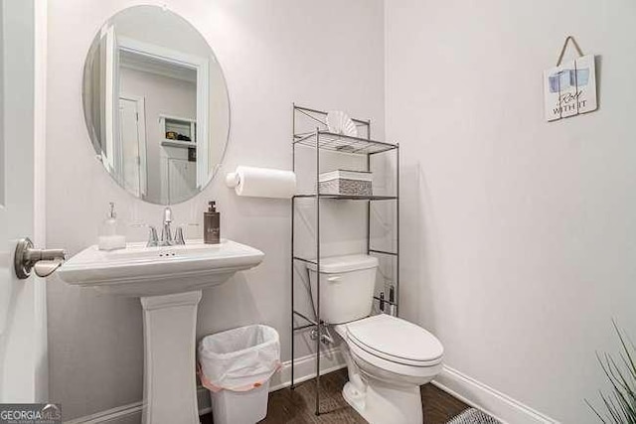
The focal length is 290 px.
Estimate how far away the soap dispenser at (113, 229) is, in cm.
116.8
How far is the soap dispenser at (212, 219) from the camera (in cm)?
132.1
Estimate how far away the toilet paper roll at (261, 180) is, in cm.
142.3
